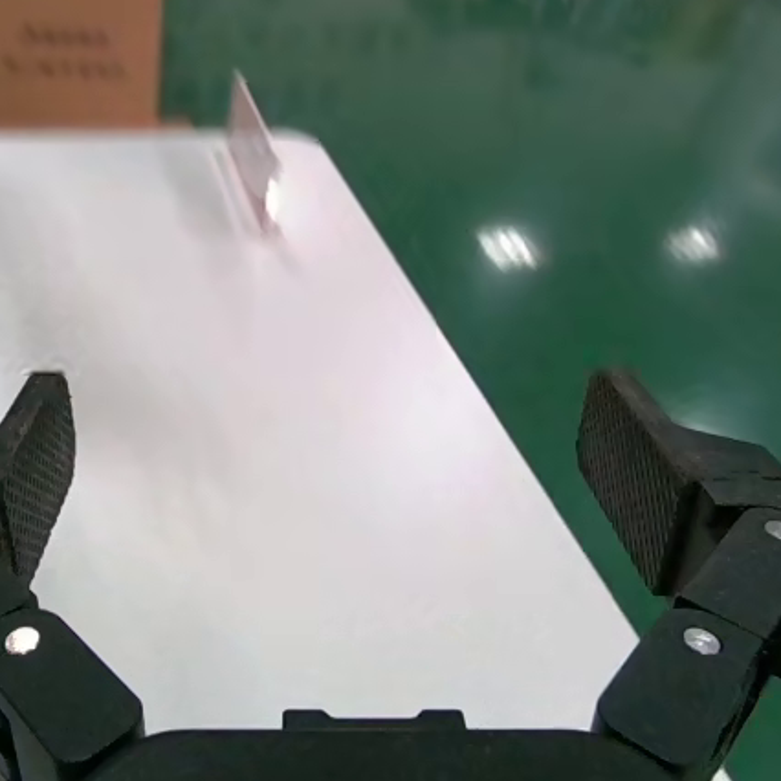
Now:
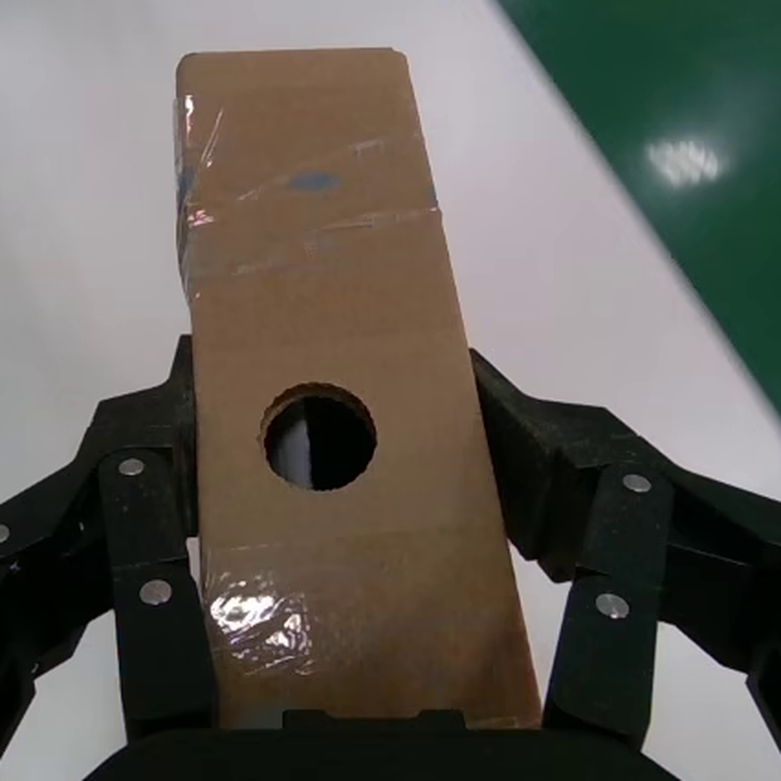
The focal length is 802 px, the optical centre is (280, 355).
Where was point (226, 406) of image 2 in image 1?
out of view
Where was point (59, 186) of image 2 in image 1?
[147, 609]
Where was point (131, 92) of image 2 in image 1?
[212, 510]
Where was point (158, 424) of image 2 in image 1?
on the gripper
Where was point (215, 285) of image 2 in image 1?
out of view
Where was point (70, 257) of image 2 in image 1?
[156, 688]
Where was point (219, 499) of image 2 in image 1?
out of view
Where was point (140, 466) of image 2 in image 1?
on the gripper
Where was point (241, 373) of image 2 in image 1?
out of view
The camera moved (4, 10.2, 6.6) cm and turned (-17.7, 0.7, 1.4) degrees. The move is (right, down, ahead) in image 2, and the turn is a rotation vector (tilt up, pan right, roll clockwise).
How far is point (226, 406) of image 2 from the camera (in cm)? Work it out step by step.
In image 1: out of view, so can't triangulate
Depth ≈ 13.8 cm
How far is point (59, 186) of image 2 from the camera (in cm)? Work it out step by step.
In image 1: (147, 609)
Lens distortion: small
Corrected for the turn = (147, 609) rotated by (17.7, -0.7, -1.4) degrees = (146, 357)
Disparity in y = 357 - 186 = 171 px
Pixels from centre = 357 - 355 = 2 px
Depth = (focal length × move down - pixels from centre × move ahead) / disparity = (802 × 10.2 - 2 × 6.6) / 171 = (8180.4 - 13.2) / 171 = 8167.2 / 171 = 47.8 cm
